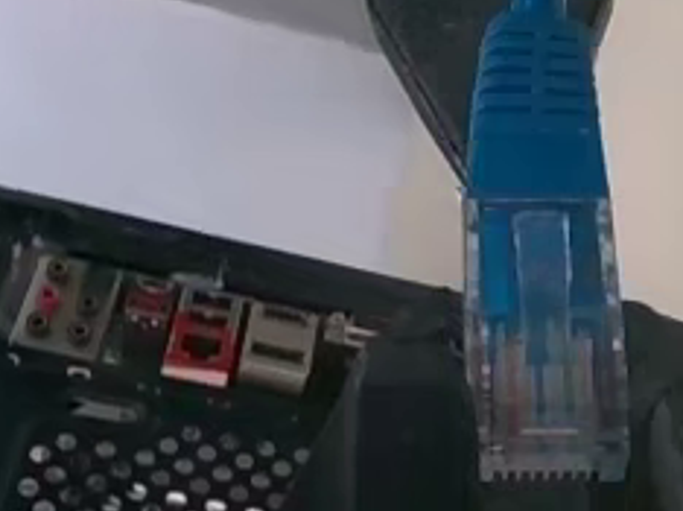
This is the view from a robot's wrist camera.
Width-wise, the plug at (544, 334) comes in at 1.1 cm.
